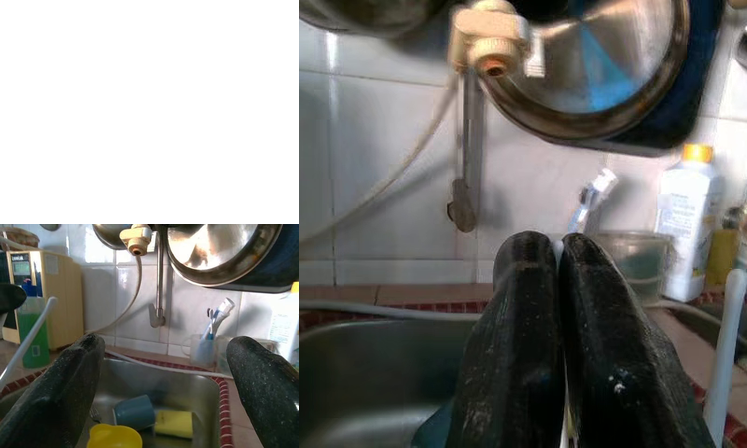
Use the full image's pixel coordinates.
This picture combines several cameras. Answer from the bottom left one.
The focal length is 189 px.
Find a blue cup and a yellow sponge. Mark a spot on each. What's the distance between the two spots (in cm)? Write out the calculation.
Blue cup: pixel (134, 412), depth ≈ 45.4 cm
Yellow sponge: pixel (174, 421), depth ≈ 47.2 cm
Offset in the image plane ≈ 10.3 cm
Depth offset = 47.2 - 45.4 = 1.8 cm
Straight-line distance = sqrt(offset in the image plane^2 + depth offset^2) = sqrt(10.3^2 + 1.8^2) = 10.5 cm
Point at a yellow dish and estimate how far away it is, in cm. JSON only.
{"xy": [114, 436], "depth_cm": 40.2}
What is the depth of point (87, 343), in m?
0.08
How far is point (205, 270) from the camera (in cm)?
44.4
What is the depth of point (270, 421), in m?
0.07
